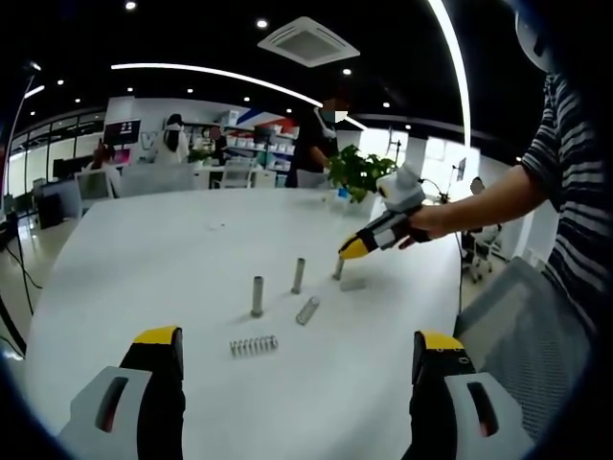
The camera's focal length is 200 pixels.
Q: distance from camera to point <170, 223>? In millimeters, please. No need to be exact.
A: 495 millimetres
Q: distance from camera to point <440, 126>? In millimeters, please. No need to be exact.
A: 3393 millimetres
Q: distance from camera to point <164, 323>? In millimeters, please. No need to be exact.
A: 194 millimetres
Q: distance from camera to point <328, 401>? In millimeters, please. No need to be exact.
A: 147 millimetres
Q: distance from camera to point <252, 147>? In millimeters, please. No need to be exact.
A: 4612 millimetres
Q: distance from camera to point <266, 404>? In millimeters, please. No need to be exact.
A: 136 millimetres
